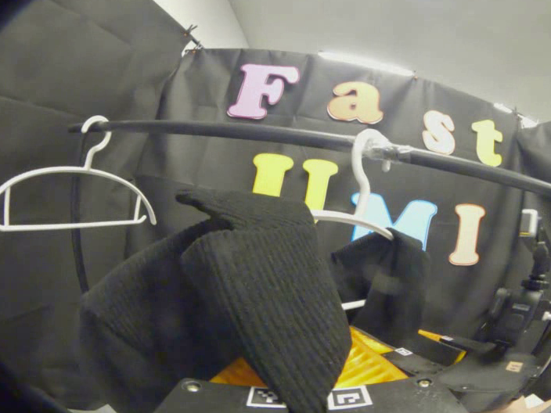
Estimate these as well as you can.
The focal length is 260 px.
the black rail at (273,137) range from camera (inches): 11.0
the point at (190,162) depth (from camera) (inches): 43.2
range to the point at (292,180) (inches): 40.2
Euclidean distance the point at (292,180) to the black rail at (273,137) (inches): 29.4
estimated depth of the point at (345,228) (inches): 38.3
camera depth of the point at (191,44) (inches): 51.2
